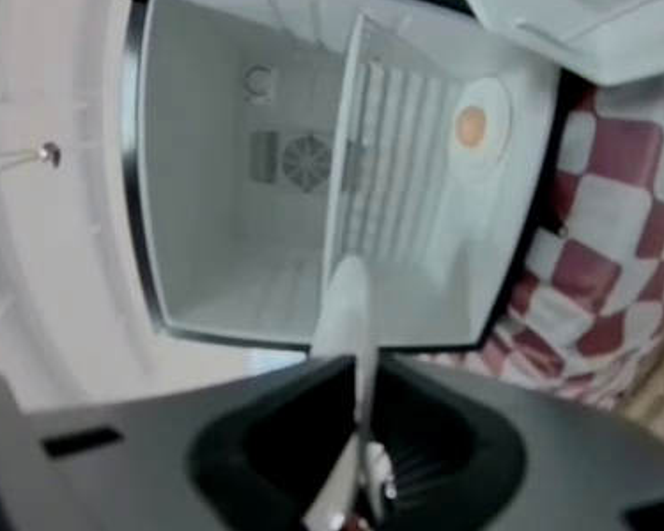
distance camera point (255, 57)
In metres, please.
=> approx. 0.329 m
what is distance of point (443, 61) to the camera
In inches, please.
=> approx. 10.5 in
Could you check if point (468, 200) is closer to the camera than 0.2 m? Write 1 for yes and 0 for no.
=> 0
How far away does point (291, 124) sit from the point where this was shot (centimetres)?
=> approx. 38.5 cm
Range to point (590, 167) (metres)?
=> approx. 0.193 m
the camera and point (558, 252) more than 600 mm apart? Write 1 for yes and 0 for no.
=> 0
